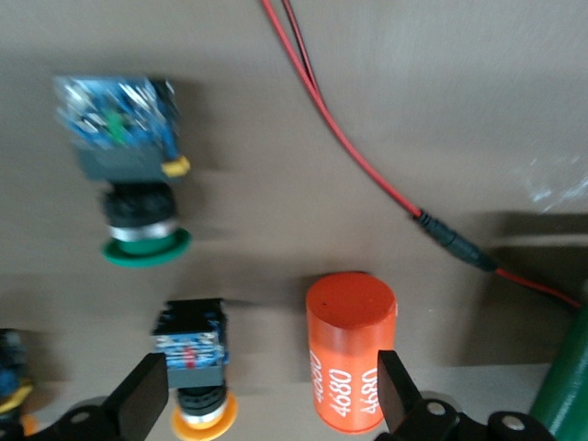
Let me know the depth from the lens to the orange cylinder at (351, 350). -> Approx. 0.173 metres
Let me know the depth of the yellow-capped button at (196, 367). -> Approx. 0.190 metres
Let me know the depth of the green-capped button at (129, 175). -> Approx. 0.144 metres
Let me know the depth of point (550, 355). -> Approx. 0.240 metres
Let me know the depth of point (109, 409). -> Approx. 0.111 metres
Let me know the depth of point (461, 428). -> Approx. 0.099 metres
